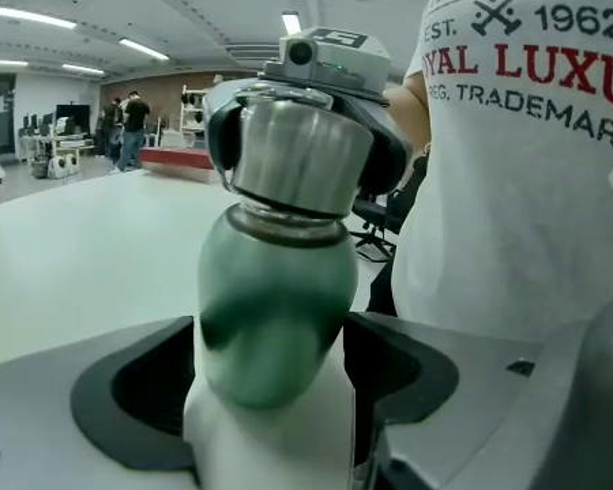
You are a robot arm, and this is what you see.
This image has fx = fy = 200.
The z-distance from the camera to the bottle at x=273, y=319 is 83 millimeters.
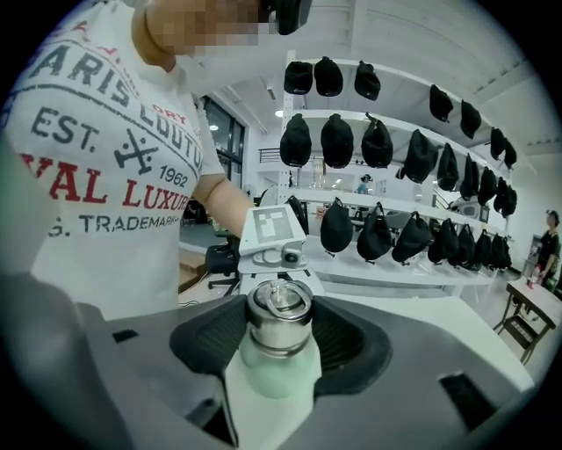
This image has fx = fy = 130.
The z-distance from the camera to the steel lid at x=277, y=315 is 78 millimeters.
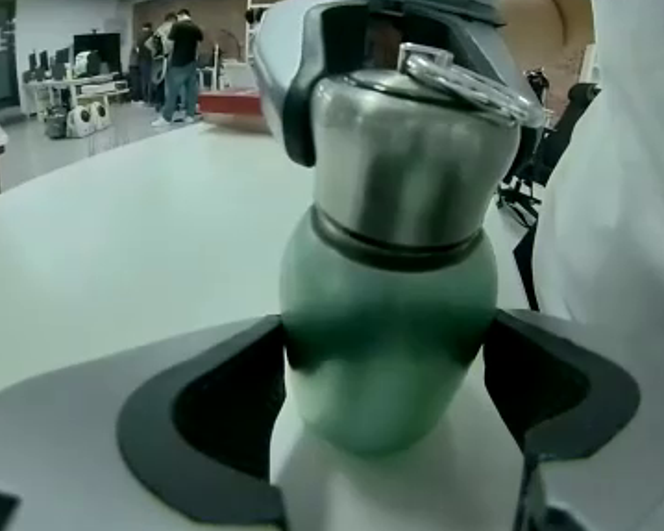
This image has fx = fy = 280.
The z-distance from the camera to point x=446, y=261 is 77 millimeters.
